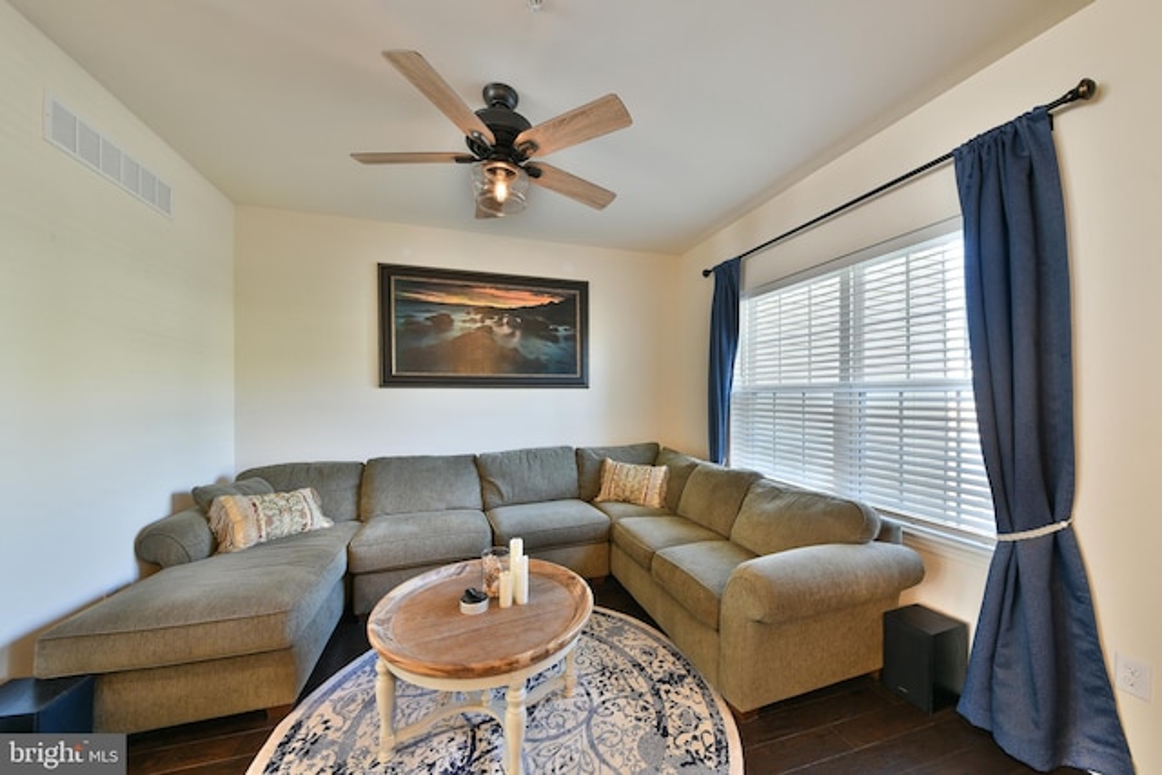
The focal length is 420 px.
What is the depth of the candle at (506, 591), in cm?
162.4
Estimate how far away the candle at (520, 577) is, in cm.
164.8
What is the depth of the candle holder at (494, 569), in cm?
171.0
